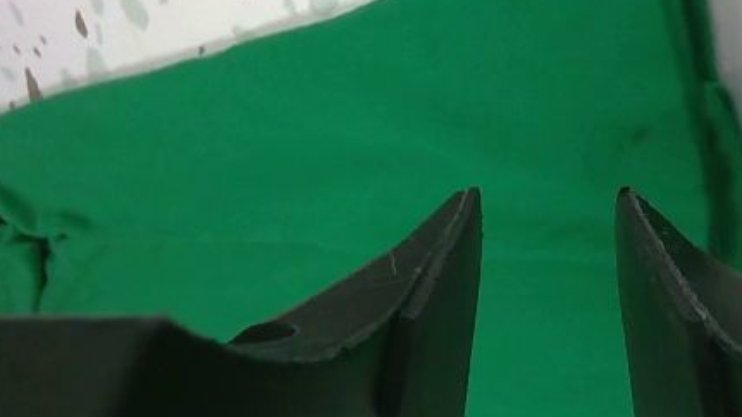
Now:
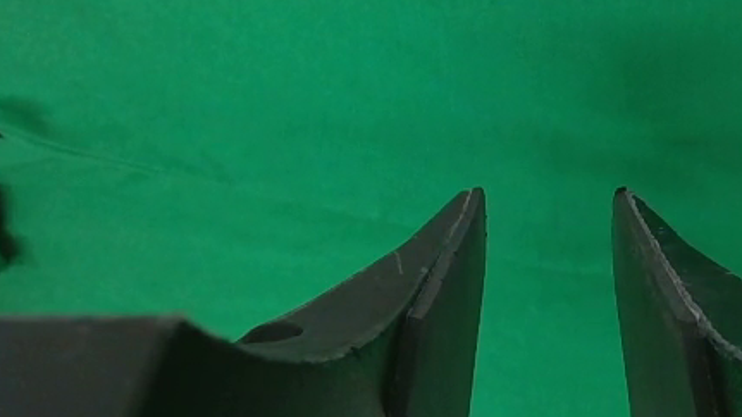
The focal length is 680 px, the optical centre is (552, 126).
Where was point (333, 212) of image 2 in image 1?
[272, 255]
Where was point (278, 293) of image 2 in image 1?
hidden
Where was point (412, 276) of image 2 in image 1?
on the gripper
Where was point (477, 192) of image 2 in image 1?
on the gripper
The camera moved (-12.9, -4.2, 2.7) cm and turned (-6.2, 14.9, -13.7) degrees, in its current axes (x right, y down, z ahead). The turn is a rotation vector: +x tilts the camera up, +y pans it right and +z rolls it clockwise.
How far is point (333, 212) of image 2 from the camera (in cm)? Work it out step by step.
Same point in image 1: (272, 255)
Lens distortion: small
Corrected for the turn = (272, 255) rotated by (6.2, -14.9, 13.7) degrees = (22, 92)
Shift in x = 22 - 333 = -311 px
Pixels from centre = 22 - 552 = -530 px
Depth = (focal length * move right - pixels from centre * move ahead) / shift = (680 * (-12.9) - (-530) * 2.7) / (-311) = (-8772 - (-1431)) / (-311) = -7341 / (-311) = 23.6 cm
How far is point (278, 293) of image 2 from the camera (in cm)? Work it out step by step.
Same point in image 1: hidden, so can't triangulate
Depth ≈ 25.2 cm
